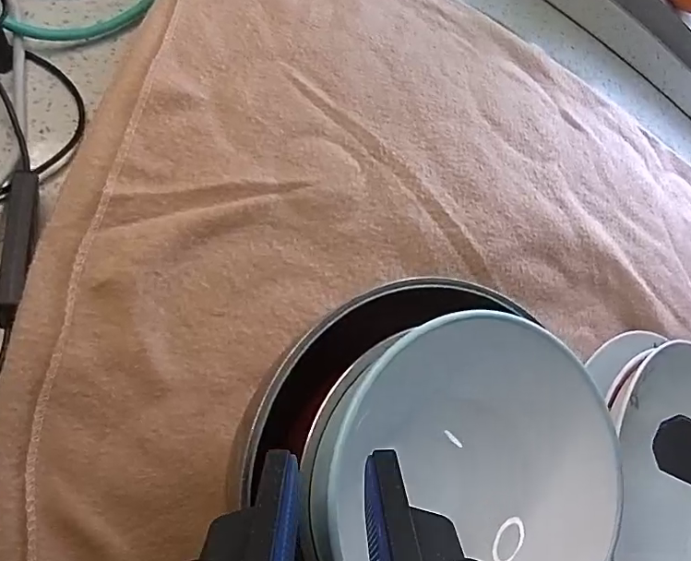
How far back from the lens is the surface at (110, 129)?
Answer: Approximately 22.1 centimeters.
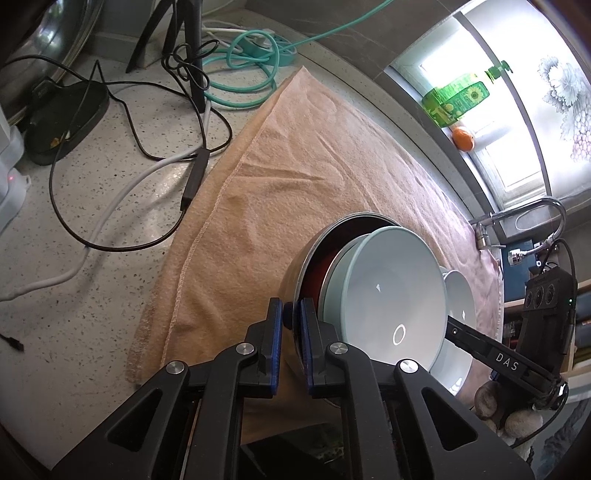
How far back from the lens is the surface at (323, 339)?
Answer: Approximately 8.7 centimeters.
